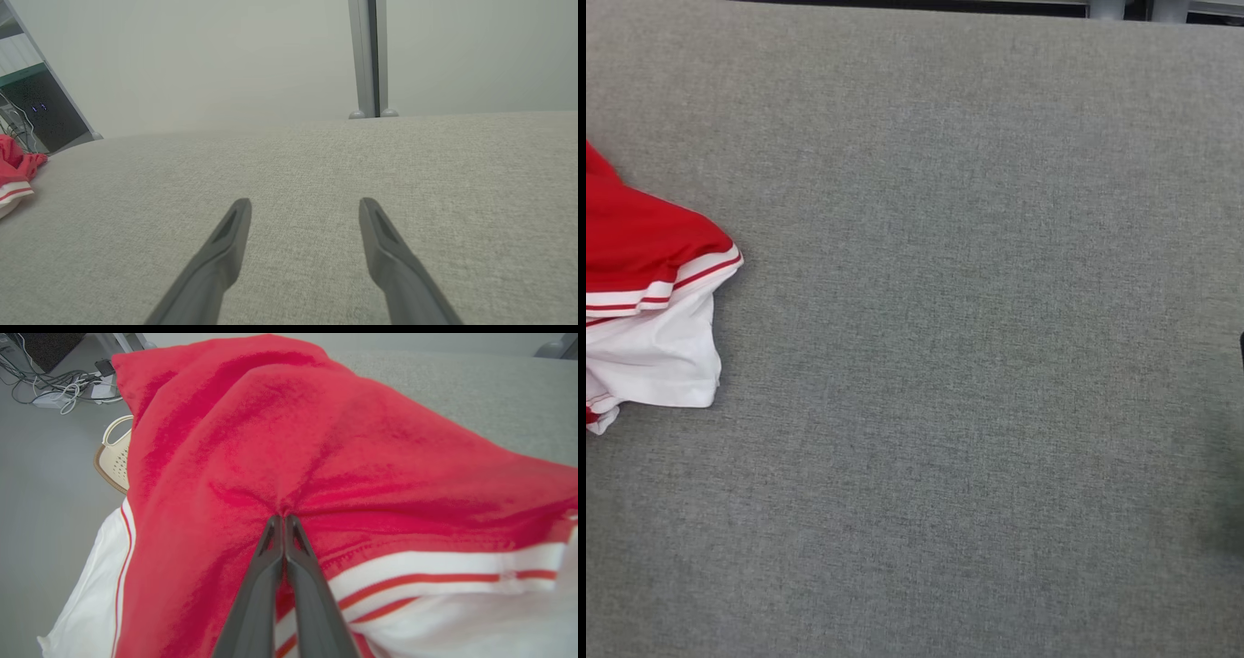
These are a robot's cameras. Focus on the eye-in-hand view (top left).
Report the point-to-point distance between the metal post at (364,40) and the spot at (407,76). Reply in plain English.
Around 11.5 centimeters.

am i right that the metal post at (364,40) is further from camera than the spot at (484,224)
Yes.

distance camera the spot at (407,76)
Reply in plain English.
Close to 55.0 centimeters.

Between the spot at (251,280) and the spot at (526,155), which is nearer the lens? Reply in plain English.
It's the spot at (251,280).

The spot at (20,127) or the spot at (526,197), which one's closer? Reply in plain English.
The spot at (526,197).

